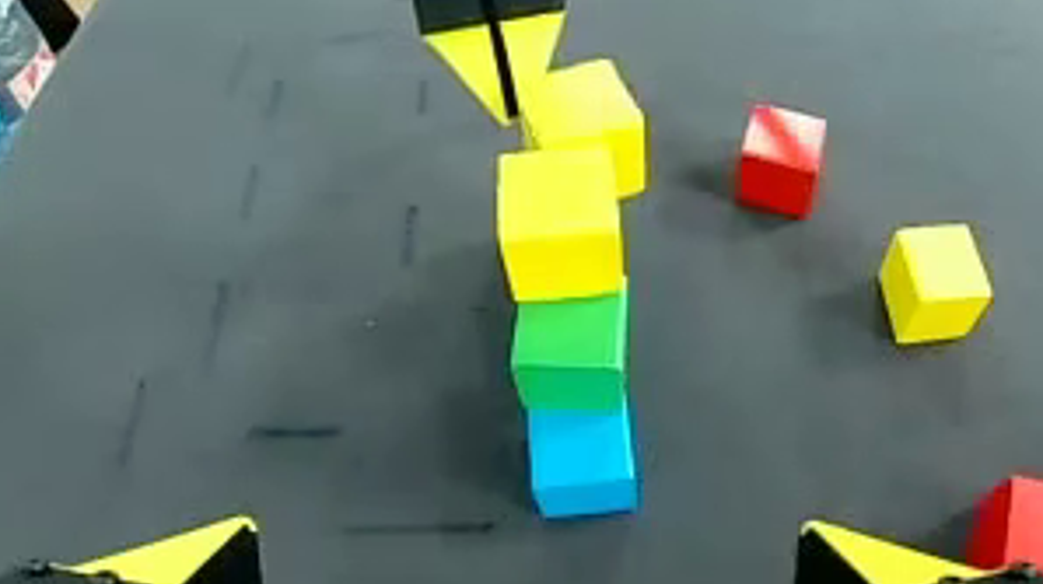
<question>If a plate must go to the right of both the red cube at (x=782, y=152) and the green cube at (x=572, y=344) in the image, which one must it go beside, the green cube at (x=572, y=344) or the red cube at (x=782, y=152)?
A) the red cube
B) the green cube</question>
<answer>A)</answer>
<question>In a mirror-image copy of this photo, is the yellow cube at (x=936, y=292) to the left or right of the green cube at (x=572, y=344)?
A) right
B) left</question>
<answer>B)</answer>
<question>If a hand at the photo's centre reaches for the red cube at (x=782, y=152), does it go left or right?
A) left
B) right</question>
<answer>B)</answer>
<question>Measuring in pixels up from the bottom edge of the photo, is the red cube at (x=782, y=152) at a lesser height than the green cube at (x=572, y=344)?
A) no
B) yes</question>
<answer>A)</answer>
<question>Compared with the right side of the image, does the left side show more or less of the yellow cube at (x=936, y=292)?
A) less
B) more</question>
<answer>A)</answer>
